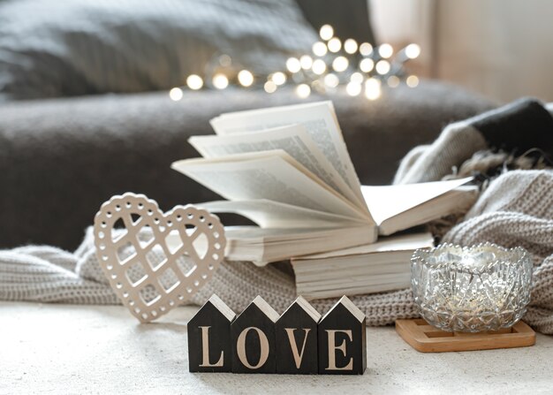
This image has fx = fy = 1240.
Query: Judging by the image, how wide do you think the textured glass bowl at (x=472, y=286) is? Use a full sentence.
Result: The width of the textured glass bowl at (x=472, y=286) is 8.7 cm.
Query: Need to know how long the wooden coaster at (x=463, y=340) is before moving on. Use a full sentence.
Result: The longest measurement of the wooden coaster at (x=463, y=340) is around 10.1 cm.
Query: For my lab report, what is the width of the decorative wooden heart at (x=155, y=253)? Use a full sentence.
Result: The width across the decorative wooden heart at (x=155, y=253) works out to 10.1 cm.
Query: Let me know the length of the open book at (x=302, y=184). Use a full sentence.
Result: The longest visible dimension of the open book at (x=302, y=184) is 24.1 cm.
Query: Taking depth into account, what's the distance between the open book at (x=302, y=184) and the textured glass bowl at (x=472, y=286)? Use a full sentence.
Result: The distance separating the open book at (x=302, y=184) and the textured glass bowl at (x=472, y=286) is roughly 17.0 cm.
